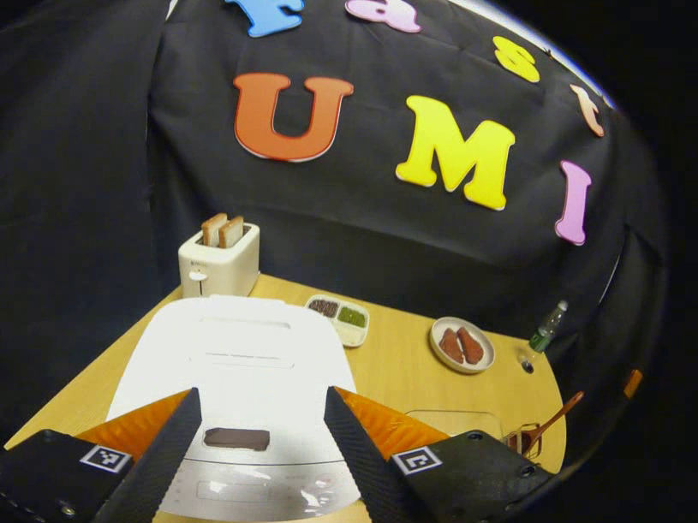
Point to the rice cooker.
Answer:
(231,367)

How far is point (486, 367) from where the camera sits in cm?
50.0

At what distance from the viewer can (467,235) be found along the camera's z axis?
28.82 inches

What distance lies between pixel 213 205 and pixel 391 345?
61.4 centimetres

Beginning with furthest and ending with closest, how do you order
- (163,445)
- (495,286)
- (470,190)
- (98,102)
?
(495,286), (470,190), (98,102), (163,445)

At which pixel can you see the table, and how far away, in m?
(402, 367), 0.497 m

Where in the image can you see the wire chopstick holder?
[527, 440]

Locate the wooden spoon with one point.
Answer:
(553, 418)

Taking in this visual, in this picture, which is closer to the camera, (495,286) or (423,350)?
(423,350)

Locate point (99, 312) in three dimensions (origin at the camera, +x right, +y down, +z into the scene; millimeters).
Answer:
(-698, 160, 526)

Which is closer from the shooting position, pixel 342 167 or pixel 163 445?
pixel 163 445

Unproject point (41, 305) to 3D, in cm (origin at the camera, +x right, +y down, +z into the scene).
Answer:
(-73.8, 11.3, 33.6)

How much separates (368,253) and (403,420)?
64.9 cm

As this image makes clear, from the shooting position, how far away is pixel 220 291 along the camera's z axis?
1.495 feet

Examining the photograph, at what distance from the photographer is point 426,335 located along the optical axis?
61.5 centimetres

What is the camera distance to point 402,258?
755mm

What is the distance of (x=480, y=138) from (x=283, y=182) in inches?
22.33

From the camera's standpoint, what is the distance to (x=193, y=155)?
0.608 meters

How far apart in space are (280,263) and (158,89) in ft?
2.297

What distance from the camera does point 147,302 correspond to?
69.8cm

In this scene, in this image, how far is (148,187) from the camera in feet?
1.923
